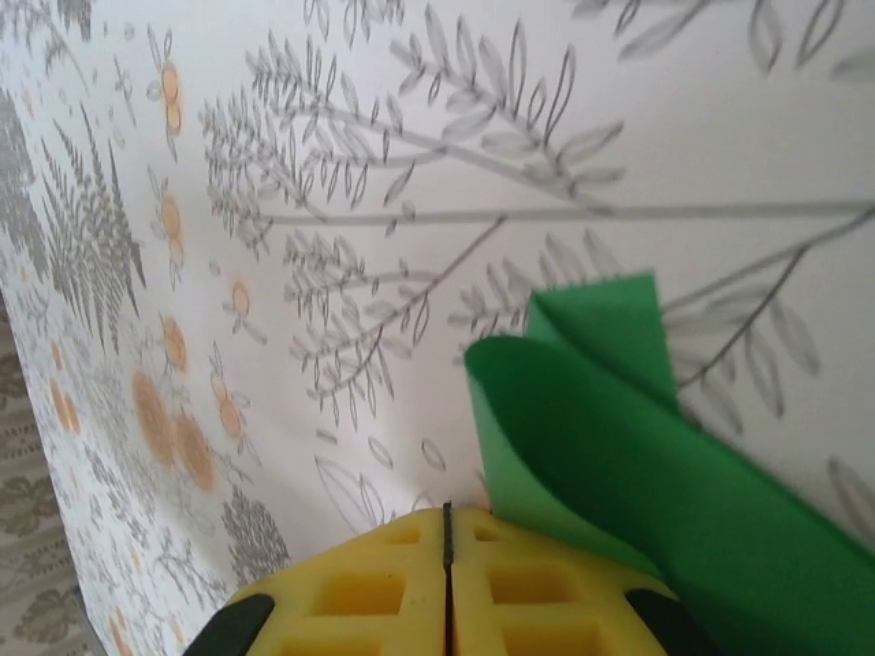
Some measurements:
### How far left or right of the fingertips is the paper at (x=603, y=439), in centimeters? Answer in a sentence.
Lining my fingers up with the paper at (x=603, y=439) takes a sideways move of 2.0 centimeters to the right.

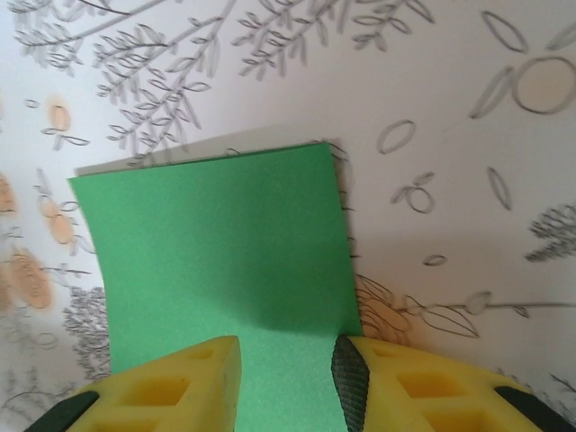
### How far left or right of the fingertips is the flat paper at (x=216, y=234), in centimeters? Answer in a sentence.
Lining my fingers up with the flat paper at (x=216, y=234) takes a sideways move of 2.2 centimeters to the left.

